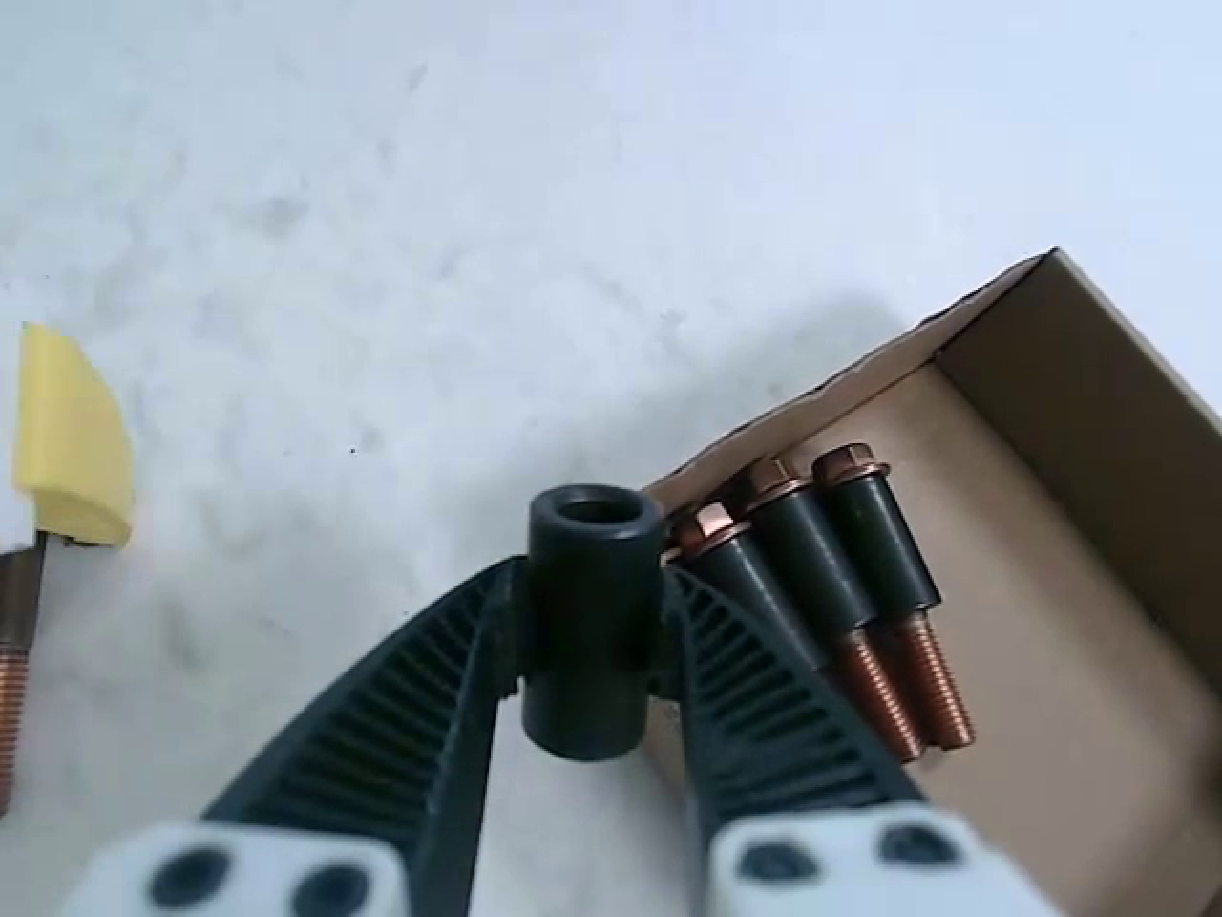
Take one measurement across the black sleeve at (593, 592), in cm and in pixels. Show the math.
True size ≈ 4.2 cm
Endpoints: (585, 761), (599, 486)
Apparent size = √((599 - 585)² + (761 - 486)²) = 275 px
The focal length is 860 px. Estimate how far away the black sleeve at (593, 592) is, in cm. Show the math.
Distance from the camera = focal length · true size / apparent size = 860 · 4.2 / 275 = 13.1 cm
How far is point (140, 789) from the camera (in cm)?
16.5
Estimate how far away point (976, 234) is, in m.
0.29
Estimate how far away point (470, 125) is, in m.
0.26
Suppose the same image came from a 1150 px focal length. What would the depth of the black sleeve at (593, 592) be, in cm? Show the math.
Distance from the camera = focal length · true size / apparent size = 1150 · 4.2 / 275 = 17.6 cm
